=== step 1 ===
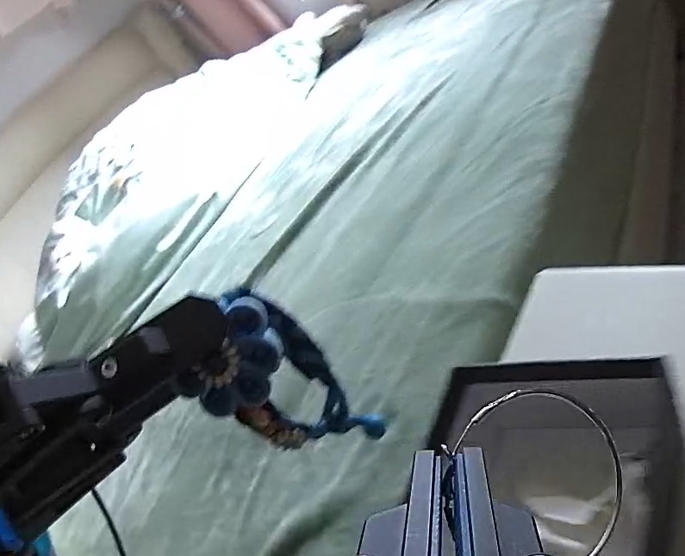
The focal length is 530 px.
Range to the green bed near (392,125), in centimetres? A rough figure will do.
72
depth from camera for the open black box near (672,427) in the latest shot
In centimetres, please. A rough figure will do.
16
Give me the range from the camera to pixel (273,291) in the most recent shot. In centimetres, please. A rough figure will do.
57
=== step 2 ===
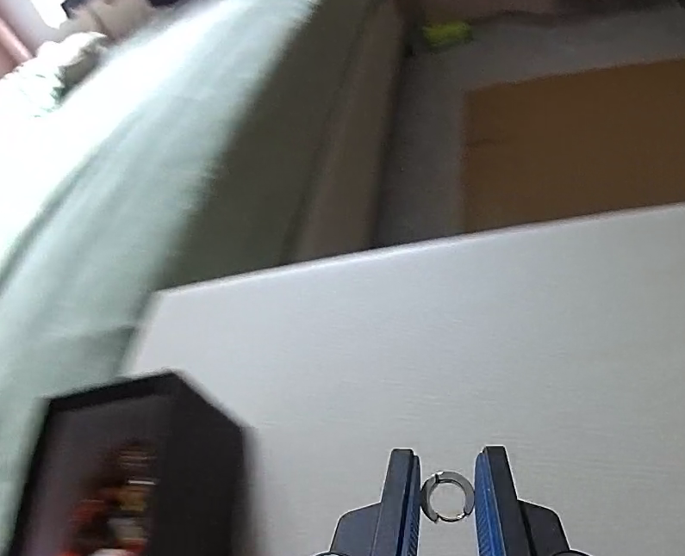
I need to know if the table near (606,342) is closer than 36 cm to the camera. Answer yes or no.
yes
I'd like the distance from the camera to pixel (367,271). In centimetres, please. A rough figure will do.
29
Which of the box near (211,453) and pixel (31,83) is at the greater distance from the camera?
pixel (31,83)
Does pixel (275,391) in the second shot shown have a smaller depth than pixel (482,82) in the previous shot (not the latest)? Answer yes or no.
yes
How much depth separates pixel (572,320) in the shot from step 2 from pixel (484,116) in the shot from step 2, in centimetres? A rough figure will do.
91
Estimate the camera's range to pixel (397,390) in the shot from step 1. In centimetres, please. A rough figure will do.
34
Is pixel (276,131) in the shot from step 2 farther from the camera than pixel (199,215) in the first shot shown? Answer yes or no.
no
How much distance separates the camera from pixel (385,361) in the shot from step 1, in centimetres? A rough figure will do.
37
